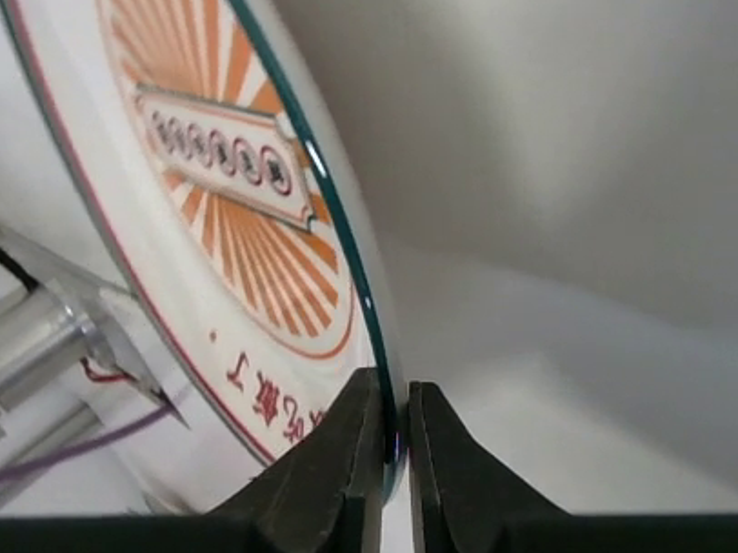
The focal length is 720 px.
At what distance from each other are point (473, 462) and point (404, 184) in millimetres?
82

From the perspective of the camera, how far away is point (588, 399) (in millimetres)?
164

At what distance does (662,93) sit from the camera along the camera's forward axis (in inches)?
4.12

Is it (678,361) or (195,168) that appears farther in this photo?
(195,168)

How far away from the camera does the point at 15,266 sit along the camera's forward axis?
0.503 m

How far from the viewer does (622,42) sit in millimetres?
104

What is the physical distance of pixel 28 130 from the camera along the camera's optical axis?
1.158ft

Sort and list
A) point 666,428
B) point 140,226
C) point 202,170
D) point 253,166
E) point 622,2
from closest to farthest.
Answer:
point 622,2 → point 666,428 → point 253,166 → point 202,170 → point 140,226

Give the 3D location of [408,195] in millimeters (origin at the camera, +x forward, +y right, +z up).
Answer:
(165, 9, 19)

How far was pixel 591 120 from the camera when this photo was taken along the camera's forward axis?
0.383ft

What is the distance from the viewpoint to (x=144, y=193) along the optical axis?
228 millimetres

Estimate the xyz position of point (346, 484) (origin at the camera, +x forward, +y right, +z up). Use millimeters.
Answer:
(89, -3, -26)

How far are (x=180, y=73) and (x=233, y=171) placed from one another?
26mm

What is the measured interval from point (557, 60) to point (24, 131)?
1.048ft

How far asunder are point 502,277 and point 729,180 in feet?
0.199

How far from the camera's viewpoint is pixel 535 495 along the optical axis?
0.085 meters

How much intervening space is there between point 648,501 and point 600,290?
6.5 centimetres

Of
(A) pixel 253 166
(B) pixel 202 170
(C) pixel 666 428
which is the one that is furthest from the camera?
(B) pixel 202 170

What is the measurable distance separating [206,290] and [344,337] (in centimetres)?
7.4

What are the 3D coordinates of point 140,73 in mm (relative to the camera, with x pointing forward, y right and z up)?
(190, -59, 53)

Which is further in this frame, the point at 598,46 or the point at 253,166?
the point at 253,166

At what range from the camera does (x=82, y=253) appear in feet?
1.417
